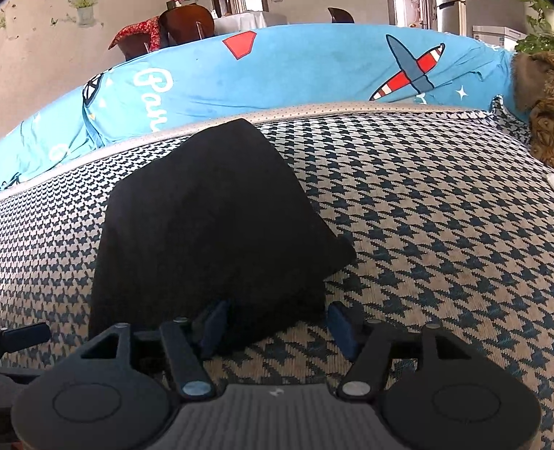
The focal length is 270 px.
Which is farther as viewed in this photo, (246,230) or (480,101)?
(480,101)

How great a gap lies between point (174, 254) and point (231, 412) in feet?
0.526

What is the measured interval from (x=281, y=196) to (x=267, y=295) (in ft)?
0.262

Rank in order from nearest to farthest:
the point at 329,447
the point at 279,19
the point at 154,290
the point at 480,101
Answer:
the point at 329,447 → the point at 154,290 → the point at 480,101 → the point at 279,19

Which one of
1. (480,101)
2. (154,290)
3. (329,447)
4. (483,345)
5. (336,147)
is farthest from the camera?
(480,101)

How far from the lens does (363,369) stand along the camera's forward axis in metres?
0.062

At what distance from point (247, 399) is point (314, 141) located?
1.100 feet

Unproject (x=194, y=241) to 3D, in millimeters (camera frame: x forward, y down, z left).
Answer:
(193, 12, 61)

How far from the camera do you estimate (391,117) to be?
1.301 ft

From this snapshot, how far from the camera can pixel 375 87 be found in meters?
0.423

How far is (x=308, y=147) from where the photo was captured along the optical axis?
335 mm

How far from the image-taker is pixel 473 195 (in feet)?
0.729

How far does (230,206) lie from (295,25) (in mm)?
410

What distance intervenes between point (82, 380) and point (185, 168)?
0.707 feet

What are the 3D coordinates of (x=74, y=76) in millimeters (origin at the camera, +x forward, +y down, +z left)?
(1200, -1007, 1312)

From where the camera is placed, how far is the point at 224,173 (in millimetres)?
220

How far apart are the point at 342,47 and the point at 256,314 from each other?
0.466m

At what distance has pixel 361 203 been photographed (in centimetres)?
24.0

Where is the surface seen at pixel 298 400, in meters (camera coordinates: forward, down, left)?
(0.051, 0.039, -0.005)

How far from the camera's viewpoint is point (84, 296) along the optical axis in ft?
0.661

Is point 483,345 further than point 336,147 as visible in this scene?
No

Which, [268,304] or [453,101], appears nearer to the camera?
[268,304]

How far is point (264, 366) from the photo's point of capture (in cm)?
13.9
